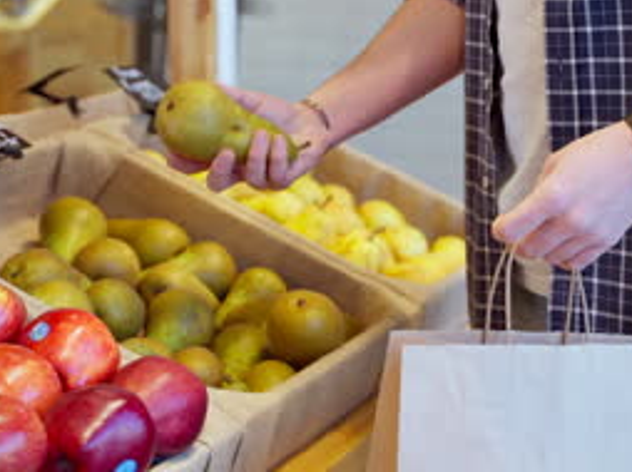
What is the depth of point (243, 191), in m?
2.454
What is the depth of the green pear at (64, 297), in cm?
174.5
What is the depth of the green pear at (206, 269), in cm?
204.3
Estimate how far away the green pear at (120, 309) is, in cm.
182.2
